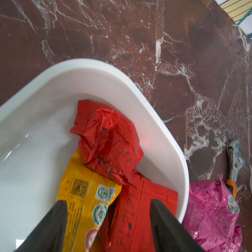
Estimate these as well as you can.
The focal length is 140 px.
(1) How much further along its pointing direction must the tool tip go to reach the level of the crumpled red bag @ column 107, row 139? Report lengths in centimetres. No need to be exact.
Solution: 5 centimetres
